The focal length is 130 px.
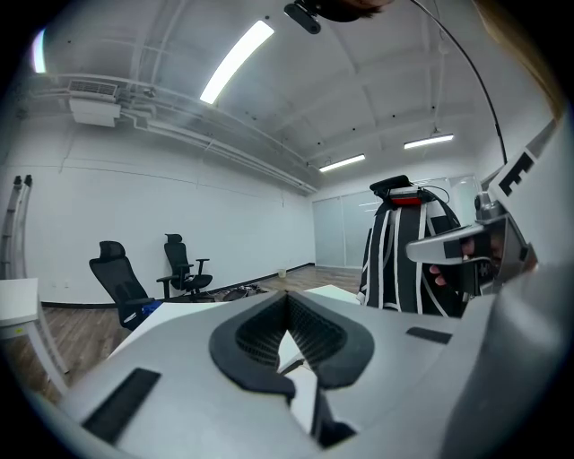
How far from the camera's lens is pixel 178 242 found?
1871mm

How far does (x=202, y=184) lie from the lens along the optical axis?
2.32 metres

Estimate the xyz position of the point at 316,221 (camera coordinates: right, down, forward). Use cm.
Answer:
(114.9, -21.3, 513.0)

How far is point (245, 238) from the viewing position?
301.8 centimetres

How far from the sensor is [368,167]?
3.87 meters

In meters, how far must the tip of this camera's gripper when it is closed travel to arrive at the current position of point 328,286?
0.75

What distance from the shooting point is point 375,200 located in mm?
3705

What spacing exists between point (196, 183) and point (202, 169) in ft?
1.04

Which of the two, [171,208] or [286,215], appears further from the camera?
[286,215]

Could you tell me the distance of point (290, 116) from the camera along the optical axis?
2565mm

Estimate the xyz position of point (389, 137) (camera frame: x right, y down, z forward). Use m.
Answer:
(3.007, -2.619, 2.937)

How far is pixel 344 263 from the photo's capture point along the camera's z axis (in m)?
4.22

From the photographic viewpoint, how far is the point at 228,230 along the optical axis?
2.70 meters

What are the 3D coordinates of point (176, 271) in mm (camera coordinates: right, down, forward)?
(-1560, 624, 1563)

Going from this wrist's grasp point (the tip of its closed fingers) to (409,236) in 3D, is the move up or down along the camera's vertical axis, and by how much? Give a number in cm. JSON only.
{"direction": "up", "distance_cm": 3.3}

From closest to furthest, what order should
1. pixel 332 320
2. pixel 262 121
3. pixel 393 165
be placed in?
1. pixel 332 320
2. pixel 262 121
3. pixel 393 165

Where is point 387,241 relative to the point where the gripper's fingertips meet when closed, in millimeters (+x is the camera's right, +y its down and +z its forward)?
(290, -12, 232)

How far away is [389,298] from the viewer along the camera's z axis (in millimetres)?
301

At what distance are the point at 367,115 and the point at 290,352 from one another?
166.13 inches

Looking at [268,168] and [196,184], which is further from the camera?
[268,168]

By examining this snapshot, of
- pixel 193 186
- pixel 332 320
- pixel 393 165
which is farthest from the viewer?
pixel 393 165

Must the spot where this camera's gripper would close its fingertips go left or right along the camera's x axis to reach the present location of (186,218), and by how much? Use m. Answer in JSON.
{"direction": "left", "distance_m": 1.768}

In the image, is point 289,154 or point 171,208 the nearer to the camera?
point 171,208

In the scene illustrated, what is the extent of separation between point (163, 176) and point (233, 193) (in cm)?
143.6

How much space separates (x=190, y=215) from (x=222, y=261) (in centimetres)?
108.4

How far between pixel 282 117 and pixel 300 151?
147.1 cm

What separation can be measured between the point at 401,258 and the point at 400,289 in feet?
0.25
